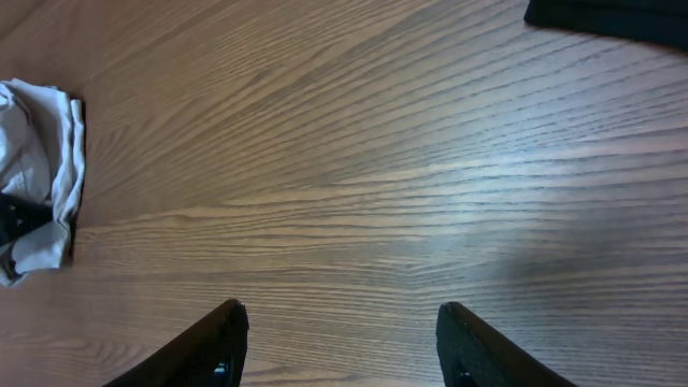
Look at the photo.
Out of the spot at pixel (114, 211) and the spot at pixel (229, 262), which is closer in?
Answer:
the spot at pixel (229, 262)
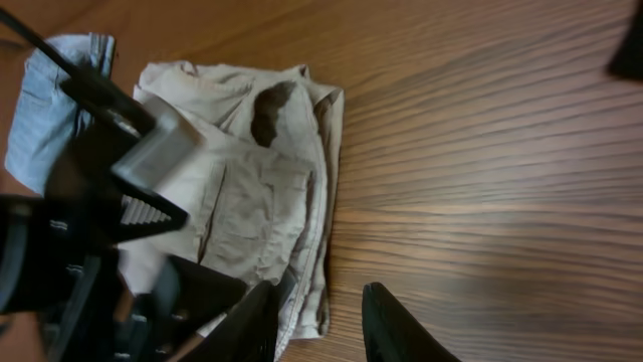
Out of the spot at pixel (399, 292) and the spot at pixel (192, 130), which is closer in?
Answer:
the spot at pixel (192, 130)
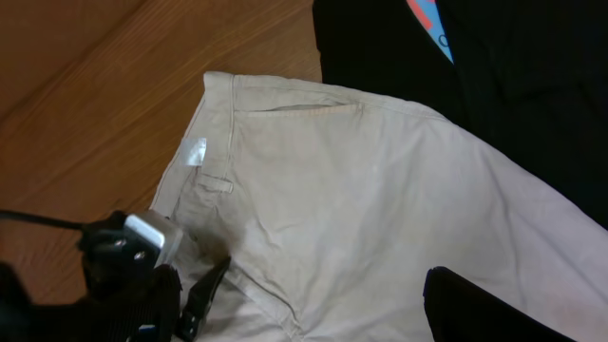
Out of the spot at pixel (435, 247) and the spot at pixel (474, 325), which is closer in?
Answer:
the spot at pixel (474, 325)
